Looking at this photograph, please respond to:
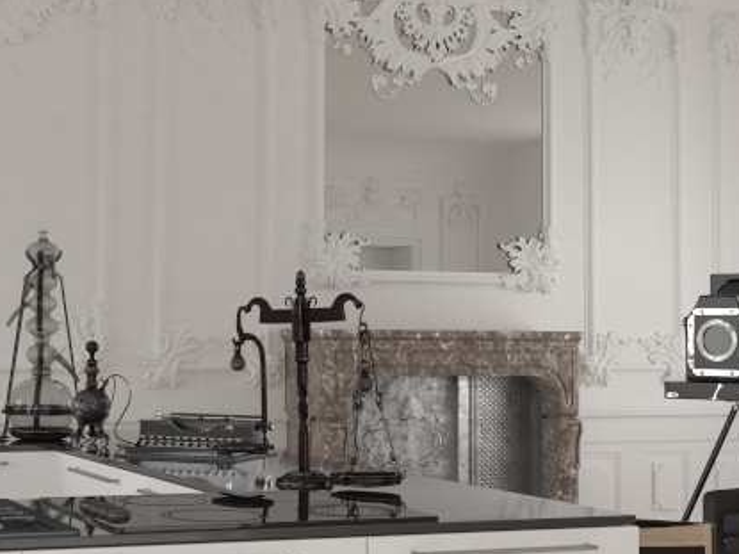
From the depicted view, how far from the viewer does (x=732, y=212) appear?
375 inches

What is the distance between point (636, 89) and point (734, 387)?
2508 mm

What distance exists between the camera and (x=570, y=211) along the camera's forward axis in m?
9.02

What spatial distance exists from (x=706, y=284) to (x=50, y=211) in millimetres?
3935

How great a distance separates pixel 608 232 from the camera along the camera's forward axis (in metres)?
9.13

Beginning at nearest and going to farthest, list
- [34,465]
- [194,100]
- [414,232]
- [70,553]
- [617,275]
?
[70,553] < [34,465] < [194,100] < [414,232] < [617,275]

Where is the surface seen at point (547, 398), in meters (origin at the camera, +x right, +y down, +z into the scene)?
(0.92, 0.64, 8.47)

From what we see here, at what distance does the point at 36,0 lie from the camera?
7.62 meters

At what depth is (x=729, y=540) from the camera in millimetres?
6607

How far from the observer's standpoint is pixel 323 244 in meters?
8.28

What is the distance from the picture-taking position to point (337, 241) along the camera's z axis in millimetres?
8348

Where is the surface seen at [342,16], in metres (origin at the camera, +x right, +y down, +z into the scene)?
(-0.15, -1.38, 8.39)

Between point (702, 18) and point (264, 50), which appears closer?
point (264, 50)

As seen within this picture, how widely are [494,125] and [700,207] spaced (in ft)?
4.69

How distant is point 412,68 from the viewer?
8.57 meters

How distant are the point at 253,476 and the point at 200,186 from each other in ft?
14.5

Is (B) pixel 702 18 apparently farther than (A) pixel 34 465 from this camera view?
Yes

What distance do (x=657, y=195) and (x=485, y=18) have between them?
57.9 inches

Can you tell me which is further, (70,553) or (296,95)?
(296,95)

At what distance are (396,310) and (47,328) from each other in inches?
152

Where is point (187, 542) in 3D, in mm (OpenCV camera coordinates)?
(-313, 458, 2704)

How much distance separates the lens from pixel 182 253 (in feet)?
26.1

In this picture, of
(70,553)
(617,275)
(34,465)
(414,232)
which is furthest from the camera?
(617,275)
